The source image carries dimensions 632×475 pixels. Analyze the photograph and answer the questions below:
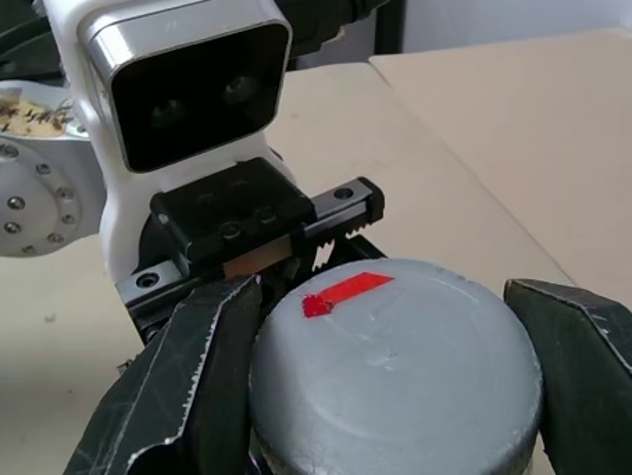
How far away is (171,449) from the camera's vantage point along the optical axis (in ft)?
0.193

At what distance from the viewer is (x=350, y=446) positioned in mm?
76

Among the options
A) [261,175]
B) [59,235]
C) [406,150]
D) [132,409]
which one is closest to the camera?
[132,409]

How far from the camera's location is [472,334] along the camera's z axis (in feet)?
0.295

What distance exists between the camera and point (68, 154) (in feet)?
0.672

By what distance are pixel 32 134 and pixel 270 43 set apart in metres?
0.117

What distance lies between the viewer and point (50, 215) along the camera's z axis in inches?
8.60

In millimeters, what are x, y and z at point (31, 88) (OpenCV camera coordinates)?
(-107, -56, 211)

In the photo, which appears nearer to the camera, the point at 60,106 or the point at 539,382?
the point at 539,382

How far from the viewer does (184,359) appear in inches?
2.67

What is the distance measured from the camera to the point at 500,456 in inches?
2.92

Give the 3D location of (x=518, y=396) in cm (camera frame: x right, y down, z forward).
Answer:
(3.0, 2.4, 8.0)

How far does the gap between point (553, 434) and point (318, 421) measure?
3.5 cm

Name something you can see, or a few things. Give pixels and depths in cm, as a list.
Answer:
- grey ribbed lid (392, 385): 8.3 cm

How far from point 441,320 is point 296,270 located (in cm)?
7.3

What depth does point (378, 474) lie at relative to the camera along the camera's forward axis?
0.239 feet

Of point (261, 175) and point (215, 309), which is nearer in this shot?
point (215, 309)

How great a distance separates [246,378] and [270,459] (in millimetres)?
13
